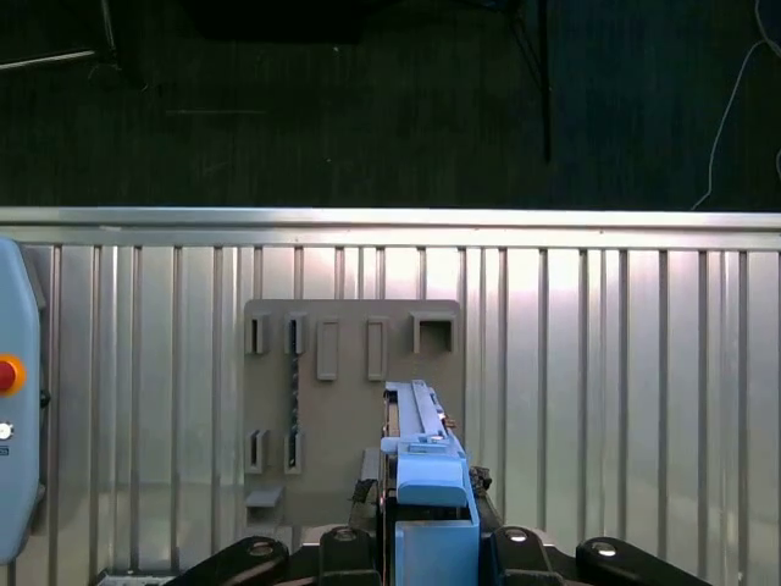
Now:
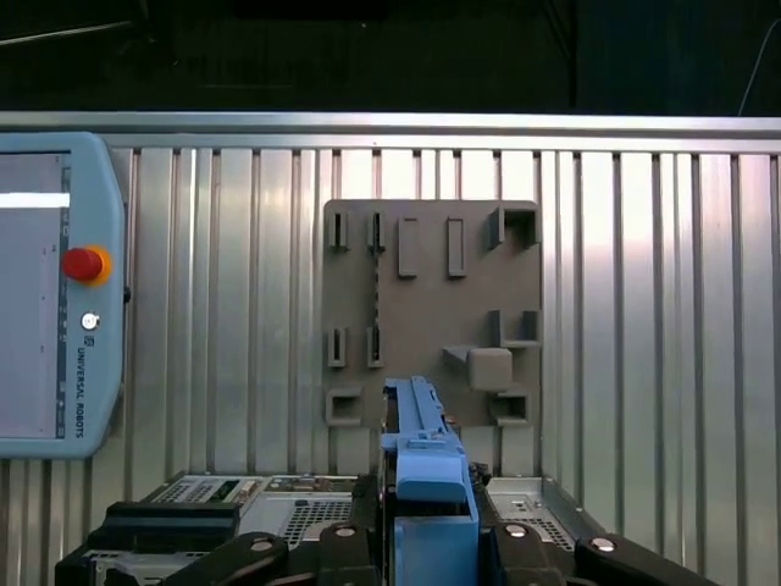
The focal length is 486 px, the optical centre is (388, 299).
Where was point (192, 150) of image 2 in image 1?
[113, 247]
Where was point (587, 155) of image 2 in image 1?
[513, 251]
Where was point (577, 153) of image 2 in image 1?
[503, 249]
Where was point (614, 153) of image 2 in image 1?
[541, 248]
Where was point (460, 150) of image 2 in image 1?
[384, 247]
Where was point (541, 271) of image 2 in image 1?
[464, 372]
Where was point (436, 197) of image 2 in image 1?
[358, 296]
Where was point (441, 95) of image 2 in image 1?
[413, 122]
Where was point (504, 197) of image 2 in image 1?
[427, 296]
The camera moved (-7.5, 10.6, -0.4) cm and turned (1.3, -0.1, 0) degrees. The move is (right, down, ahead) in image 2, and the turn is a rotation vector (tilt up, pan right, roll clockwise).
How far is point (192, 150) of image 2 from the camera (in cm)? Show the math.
Same point in image 1: (113, 247)
Lens distortion: small
With the camera's turn undone = (113, 247) rotated by (-1.3, 0.1, 0) degrees = (115, 258)
Shift in y = 258 - 150 = 108 px
Pixels from centre = 258 - 299 = -41 px
Depth = (focal length * move down - pixels from centre * move ahead) / shift = (486 * 10.6 - (-41) * (-0.4)) / 108 = (5151.6 - 16.4) / 108 = 5135.2 / 108 = 47.5 cm
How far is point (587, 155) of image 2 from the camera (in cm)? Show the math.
Same point in image 1: (513, 251)
Lens distortion: small
With the camera's turn undone = (513, 251) rotated by (-1.3, 0.1, 0) degrees = (514, 262)
Shift in y = 262 - 155 = 107 px
Pixels from centre = 262 - 299 = -37 px
Depth = (focal length * move down - pixels from centre * move ahead) / shift = (486 * 10.6 - (-37) * (-0.4)) / 107 = (5151.6 - 14.8) / 107 = 5136.8 / 107 = 48.0 cm
